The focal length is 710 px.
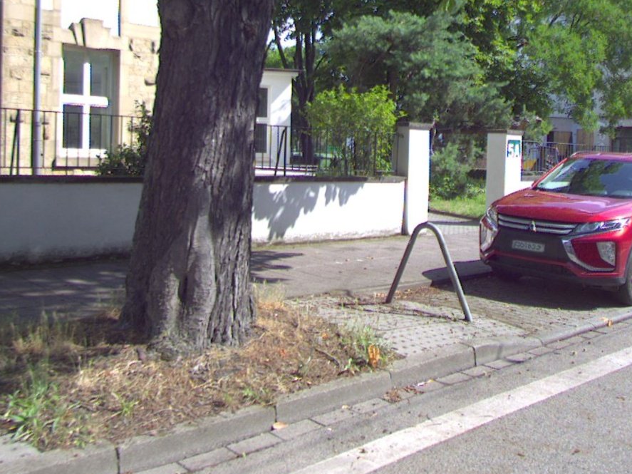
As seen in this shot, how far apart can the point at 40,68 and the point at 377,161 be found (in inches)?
274

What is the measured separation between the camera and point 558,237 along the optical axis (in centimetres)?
767

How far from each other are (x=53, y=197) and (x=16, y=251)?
0.71 m

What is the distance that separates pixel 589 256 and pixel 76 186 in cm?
587

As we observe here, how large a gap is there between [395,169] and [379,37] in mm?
9295

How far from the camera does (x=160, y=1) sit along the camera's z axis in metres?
4.52

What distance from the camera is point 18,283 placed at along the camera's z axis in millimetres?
7198

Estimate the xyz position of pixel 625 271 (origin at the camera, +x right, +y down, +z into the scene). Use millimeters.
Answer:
(3273, 347, 7594)

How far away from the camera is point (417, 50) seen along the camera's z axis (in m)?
20.8

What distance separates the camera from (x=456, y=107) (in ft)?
66.8

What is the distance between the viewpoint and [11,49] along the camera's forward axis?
13.4m

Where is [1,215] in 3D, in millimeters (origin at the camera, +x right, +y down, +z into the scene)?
(-3498, -237, 7862)

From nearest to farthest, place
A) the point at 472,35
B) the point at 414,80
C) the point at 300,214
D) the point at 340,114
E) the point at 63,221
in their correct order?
1. the point at 63,221
2. the point at 300,214
3. the point at 340,114
4. the point at 414,80
5. the point at 472,35

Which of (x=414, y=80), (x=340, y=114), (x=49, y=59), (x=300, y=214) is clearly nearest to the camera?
(x=300, y=214)

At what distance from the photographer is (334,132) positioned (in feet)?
37.4

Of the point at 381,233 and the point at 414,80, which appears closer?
the point at 381,233

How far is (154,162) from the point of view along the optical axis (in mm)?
4760

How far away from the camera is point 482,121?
20302 millimetres

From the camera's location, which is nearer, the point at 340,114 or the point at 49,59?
the point at 340,114

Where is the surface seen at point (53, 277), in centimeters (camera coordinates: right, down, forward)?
(-280, 40, 758)

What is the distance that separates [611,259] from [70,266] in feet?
19.6

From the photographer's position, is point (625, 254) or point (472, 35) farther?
point (472, 35)

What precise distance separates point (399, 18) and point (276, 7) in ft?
57.2
